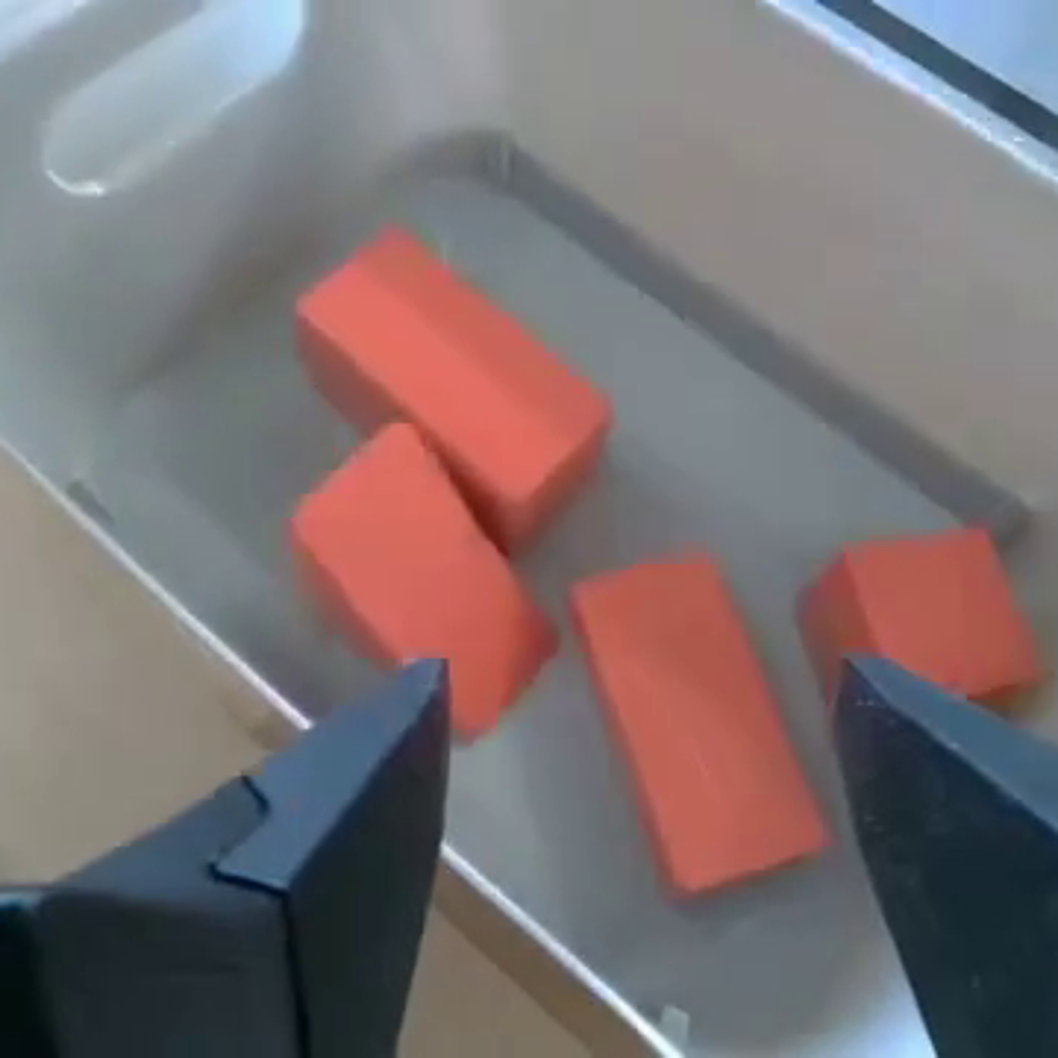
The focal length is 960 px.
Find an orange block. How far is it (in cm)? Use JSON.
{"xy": [730, 809], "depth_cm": 16.9}
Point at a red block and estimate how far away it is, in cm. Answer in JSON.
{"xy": [415, 586], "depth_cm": 16.9}
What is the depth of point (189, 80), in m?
0.17
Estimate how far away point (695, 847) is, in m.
0.17
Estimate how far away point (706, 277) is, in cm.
22.0
